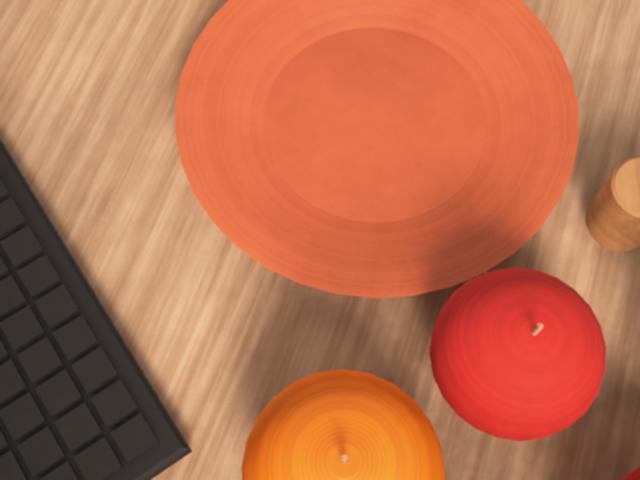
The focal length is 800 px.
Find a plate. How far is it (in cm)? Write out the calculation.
Position in the image: (377, 137)
Opposite edges: (178, 149), (576, 149)
Size in the image = 576 - 178 = 398 px
True size ≈ 20.6 cm
Depth = focal length × true size / size in the image = 800 × 20.6 / 398 = 41.4 cm
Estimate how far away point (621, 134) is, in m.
0.437
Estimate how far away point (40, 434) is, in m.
0.366
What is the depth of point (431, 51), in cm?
45.4
